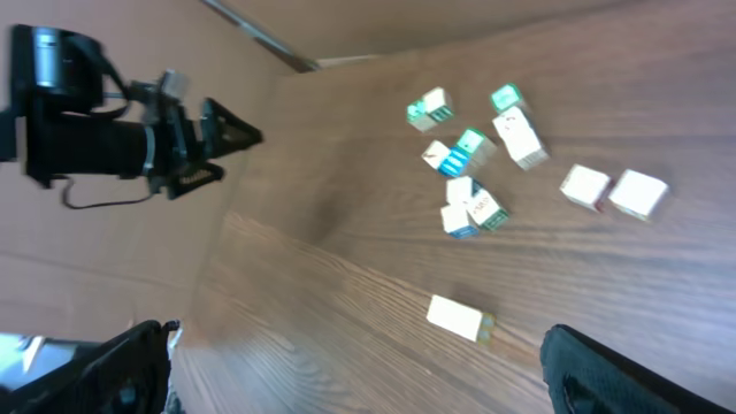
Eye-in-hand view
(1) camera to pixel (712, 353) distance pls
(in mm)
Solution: About 273 mm.
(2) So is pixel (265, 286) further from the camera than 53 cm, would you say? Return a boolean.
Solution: True
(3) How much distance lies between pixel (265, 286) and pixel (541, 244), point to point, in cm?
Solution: About 52 cm.
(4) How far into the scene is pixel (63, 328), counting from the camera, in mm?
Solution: About 834 mm.
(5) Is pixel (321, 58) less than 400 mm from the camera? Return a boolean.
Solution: False
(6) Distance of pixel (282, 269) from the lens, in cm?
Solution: About 70 cm.
